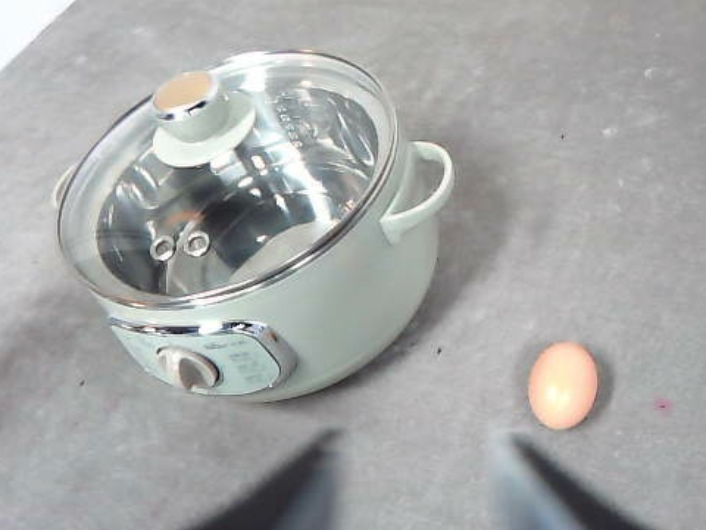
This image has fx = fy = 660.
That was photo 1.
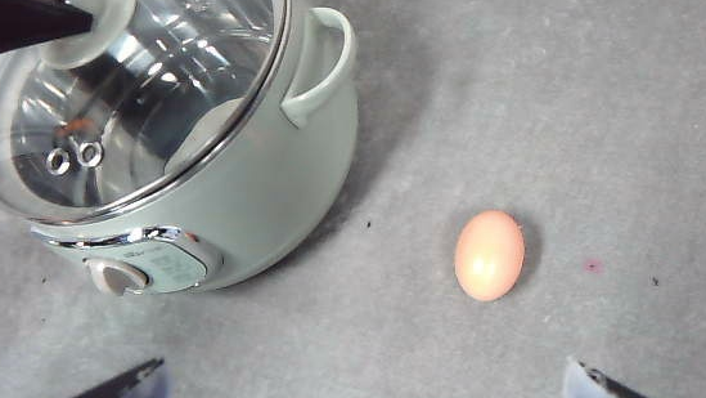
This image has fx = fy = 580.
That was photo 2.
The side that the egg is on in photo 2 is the right.
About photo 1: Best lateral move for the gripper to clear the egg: left.
